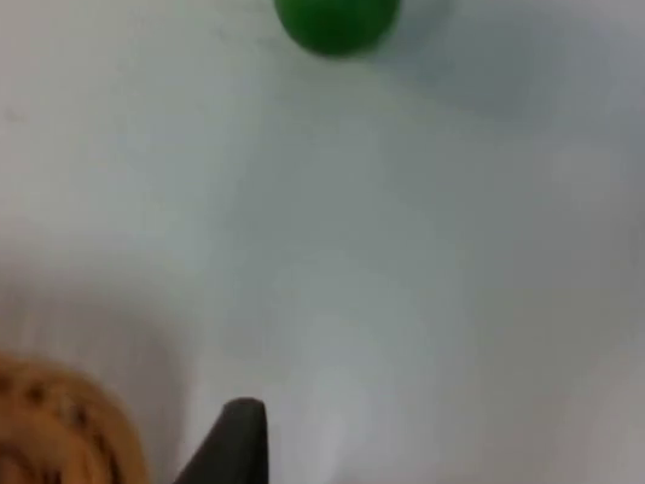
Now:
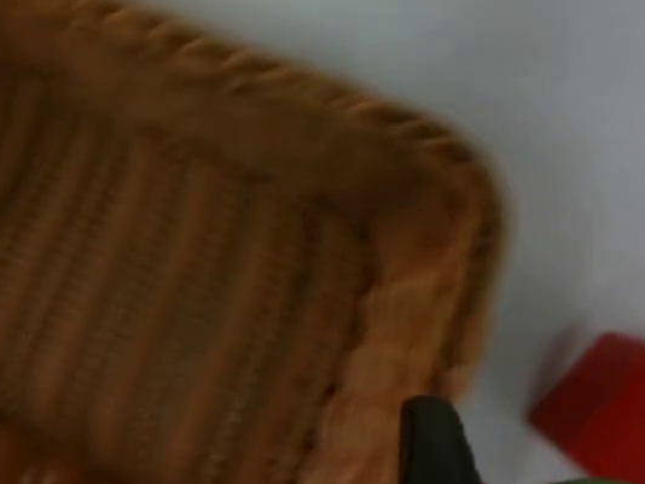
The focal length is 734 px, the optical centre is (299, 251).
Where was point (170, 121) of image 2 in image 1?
out of view
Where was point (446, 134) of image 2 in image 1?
[55, 381]
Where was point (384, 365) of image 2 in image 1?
out of view
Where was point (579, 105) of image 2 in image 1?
[269, 267]
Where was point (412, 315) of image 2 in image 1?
out of view
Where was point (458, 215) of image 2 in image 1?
[84, 469]
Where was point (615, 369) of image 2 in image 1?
out of view
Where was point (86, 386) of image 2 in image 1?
out of view
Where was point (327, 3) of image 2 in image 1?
out of view
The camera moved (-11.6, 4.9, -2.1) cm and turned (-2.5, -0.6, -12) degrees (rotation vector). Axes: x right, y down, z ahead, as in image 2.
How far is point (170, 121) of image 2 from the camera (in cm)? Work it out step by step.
Match in image 1: out of view, so can't triangulate
Depth by eye ~ 26.2 cm
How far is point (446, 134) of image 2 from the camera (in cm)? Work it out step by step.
Match in image 1: (55, 381)
Lens distortion: small
With the camera's turn undone = (55, 381) rotated by (2.5, 0.6, 12) degrees = (47, 296)
Disparity in x = 47 - 446 = -399 px
Pixels from centre = 47 - 299 = -252 px
Depth = (focal length * move right - pixels from centre * move ahead) / disparity = (734 * (-11.6) - (-252) * (-2.1)) / (-399) = (-8514.4 - 529.2) / (-399) = -9043.6 / (-399) = 22.7 cm
